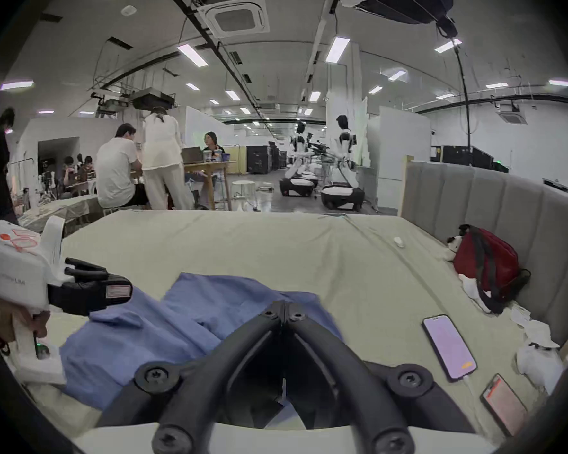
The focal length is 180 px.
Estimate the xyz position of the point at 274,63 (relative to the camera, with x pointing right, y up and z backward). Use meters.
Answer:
(-0.385, 5.749, -4.742)

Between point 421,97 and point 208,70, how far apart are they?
25.992 feet

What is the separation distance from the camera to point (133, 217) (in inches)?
33.41

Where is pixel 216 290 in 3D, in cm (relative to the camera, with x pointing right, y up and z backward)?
(-15.1, -14.2, -37.5)

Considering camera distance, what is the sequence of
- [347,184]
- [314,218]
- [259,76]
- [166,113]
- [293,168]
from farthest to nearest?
[259,76], [293,168], [347,184], [166,113], [314,218]

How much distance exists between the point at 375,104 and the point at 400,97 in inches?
47.18

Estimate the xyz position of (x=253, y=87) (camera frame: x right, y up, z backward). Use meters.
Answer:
(-1.295, 5.762, -6.070)

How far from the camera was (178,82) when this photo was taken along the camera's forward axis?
466.1cm

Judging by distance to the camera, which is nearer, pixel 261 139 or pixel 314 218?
pixel 314 218

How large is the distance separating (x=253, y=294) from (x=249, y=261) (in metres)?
0.163

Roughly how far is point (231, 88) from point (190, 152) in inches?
229.34

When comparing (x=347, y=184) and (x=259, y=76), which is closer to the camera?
(x=347, y=184)

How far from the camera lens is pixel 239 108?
6639 millimetres

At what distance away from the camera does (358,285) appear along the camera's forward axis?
41.2 cm

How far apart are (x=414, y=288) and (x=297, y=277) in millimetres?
312

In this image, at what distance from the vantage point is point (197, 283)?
401mm

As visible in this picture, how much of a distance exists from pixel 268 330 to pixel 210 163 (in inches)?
72.28

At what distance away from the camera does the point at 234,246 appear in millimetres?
602

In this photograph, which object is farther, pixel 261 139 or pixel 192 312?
pixel 261 139

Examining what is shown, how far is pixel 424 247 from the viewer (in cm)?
57.7

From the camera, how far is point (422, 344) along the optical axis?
0.748 feet

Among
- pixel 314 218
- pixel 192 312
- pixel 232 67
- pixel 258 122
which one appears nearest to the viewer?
pixel 192 312

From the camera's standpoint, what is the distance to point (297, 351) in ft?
0.247
